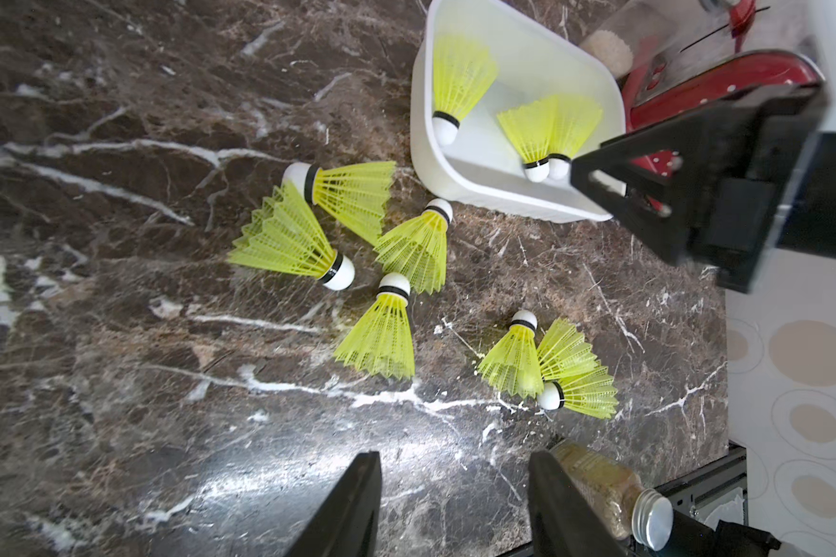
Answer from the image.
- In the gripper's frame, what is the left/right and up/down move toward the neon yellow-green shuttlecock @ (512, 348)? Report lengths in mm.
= 57 to the right / 99 down
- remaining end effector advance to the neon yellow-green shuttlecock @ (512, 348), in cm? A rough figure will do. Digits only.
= 18
